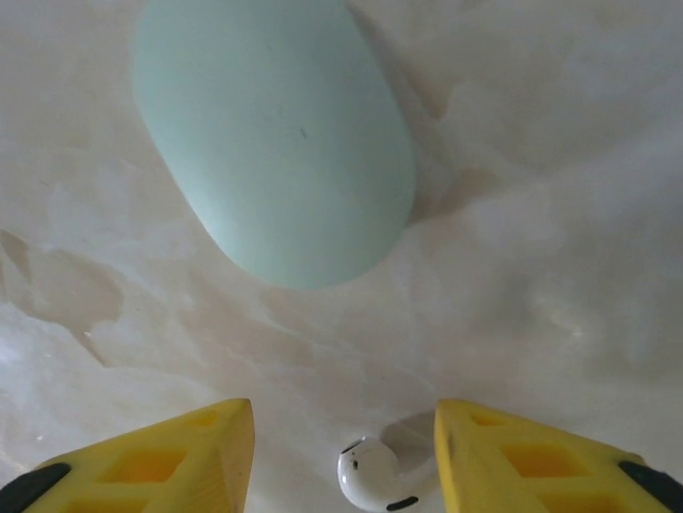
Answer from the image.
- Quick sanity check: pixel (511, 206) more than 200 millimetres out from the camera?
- No.
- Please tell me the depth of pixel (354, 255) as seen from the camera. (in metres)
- I'd estimate 0.073 metres.
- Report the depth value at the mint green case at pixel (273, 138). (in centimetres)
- It's about 7.0 centimetres away.
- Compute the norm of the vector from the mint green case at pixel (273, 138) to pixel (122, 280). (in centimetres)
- Roughly 6.7 centimetres.
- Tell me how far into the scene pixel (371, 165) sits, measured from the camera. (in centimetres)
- It's roughly 6.8 centimetres from the lens.
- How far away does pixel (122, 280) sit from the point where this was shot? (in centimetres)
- Roughly 11.0 centimetres.
